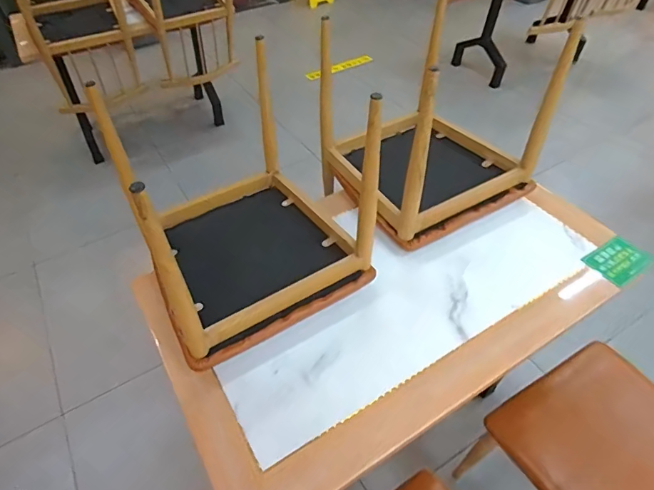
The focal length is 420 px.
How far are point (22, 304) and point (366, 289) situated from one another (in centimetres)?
160.1

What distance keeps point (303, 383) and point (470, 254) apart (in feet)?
1.69

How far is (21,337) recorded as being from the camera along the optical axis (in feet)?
5.52

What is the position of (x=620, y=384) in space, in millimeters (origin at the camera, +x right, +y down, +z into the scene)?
(778, 369, 1243)

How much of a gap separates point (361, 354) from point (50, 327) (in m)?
1.55

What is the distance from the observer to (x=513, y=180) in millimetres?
1151

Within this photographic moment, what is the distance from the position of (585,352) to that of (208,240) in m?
1.12

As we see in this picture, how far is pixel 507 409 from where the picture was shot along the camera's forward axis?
3.829 ft

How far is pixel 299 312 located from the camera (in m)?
0.90

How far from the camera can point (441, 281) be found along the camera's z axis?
101.3 centimetres

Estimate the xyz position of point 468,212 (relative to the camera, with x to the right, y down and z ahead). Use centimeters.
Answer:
(35.4, -8.6, 111.0)

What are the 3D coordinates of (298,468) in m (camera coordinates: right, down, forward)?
(-0.053, 0.383, 0.741)

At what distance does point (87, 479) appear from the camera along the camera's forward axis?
1.39 m

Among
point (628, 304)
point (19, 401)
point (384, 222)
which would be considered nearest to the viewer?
point (384, 222)

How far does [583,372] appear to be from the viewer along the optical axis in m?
1.28

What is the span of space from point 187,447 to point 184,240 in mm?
901

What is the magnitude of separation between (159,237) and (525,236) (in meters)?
0.89

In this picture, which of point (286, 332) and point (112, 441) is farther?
point (112, 441)

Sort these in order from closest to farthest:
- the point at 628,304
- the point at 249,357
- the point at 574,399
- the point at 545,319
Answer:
the point at 249,357 < the point at 545,319 < the point at 574,399 < the point at 628,304

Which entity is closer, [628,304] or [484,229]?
[484,229]

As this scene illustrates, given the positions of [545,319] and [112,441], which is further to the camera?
[112,441]

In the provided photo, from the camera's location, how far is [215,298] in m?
0.97

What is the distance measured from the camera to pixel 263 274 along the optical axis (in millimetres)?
1017
